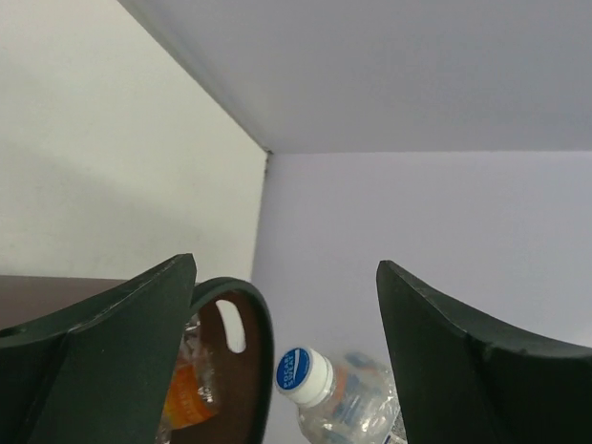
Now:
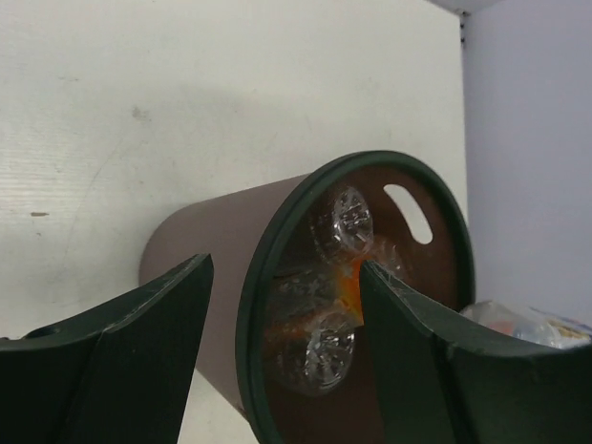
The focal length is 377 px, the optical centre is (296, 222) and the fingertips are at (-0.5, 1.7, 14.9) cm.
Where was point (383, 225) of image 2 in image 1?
[207, 334]
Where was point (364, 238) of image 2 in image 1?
[192, 345]
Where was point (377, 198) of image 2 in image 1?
[209, 309]
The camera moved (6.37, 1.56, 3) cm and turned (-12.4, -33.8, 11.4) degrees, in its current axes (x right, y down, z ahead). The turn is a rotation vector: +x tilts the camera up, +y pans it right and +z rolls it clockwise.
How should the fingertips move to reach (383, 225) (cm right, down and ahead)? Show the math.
Same point in image 1: (207, 334)
Lens distortion: small
Without the rotation = (207, 334) rotated by (12.4, 33.8, -11.4) degrees = (452, 243)
Shift in x = 452 - 383 = 69 px
Pixels from centre = 452 - 296 = 156 px
Depth = (focal length · move right - pixels from centre · move ahead) / shift = (377 · 6.37 - 156 · 3) / 69 = (2401.49 - 468) / 69 = 1933.49 / 69 = 28.0 cm
Right of the camera = (x - centre x) · depth / focal length = (383 - 296) · 28.0 / 377 = 6.5 cm
Down from the camera = (y - centre y) · depth / focal length = (225 - 222) · 28.0 / 377 = 0.2 cm
Offset = (right, down, depth) - fingertips = (6.5, 0.2, 28.0) - (-0.5, 1.7, 14.9) = (7.0, -1.5, 13.1) cm
Would closing now pinch that exact spot? no
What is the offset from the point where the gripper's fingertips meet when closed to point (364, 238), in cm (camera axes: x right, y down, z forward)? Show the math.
Same point in image 1: (192, 345)
Lens distortion: small
Without the rotation = (192, 345) rotated by (12.4, 33.8, -11.4) degrees = (439, 255)
Shift in x = 439 - 364 = 75 px
Pixels from centre = 439 - 296 = 143 px
Depth = (focal length · move right - pixels from centre · move ahead) / shift = (377 · 6.37 - 143 · 3) / 75 = (2401.49 - 429) / 75 = 1972.49 / 75 = 26.3 cm
Right of the camera = (x - centre x) · depth / focal length = (364 - 296) · 26.3 / 377 = 4.7 cm
Down from the camera = (y - centre y) · depth / focal length = (238 - 222) · 26.3 / 377 = 1.1 cm
Offset = (right, down, depth) - fingertips = (4.7, 1.1, 26.3) - (-0.5, 1.7, 14.9) = (5.2, -0.6, 11.4) cm
Would closing now pinch that exact spot? no
